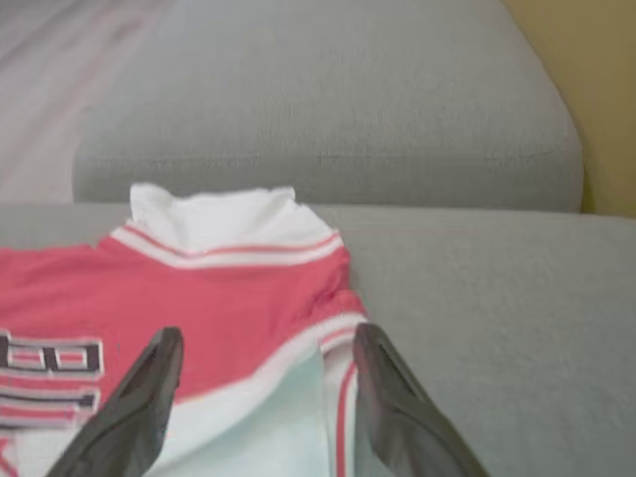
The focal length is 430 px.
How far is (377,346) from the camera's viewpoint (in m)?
0.098

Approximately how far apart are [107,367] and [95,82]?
1.490 metres

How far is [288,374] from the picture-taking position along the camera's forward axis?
0.199 m

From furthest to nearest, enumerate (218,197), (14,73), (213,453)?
(14,73), (218,197), (213,453)

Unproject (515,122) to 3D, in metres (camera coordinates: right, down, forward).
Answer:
(0.192, -0.112, 0.469)

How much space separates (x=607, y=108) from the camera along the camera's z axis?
0.486 m

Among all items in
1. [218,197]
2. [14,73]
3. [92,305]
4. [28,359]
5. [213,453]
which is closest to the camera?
[213,453]

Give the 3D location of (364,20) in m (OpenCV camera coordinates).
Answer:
(0.056, -0.276, 0.605)

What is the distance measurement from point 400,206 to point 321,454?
1.014ft

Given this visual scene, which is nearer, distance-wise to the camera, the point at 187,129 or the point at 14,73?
the point at 187,129

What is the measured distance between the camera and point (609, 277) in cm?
27.5

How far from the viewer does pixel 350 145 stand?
1.454 feet

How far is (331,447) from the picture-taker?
178mm

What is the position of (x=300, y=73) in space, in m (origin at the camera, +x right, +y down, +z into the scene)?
(-0.022, -0.181, 0.509)

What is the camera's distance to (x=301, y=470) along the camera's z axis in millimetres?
168

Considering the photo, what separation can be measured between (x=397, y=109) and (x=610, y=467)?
1.189ft

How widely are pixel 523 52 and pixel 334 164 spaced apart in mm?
304

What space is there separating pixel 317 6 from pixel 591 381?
595mm

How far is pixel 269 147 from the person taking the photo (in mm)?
446

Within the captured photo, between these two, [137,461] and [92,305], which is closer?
[137,461]

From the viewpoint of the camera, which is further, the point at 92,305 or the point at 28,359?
the point at 92,305

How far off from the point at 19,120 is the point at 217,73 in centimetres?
110.3

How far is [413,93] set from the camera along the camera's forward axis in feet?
1.580
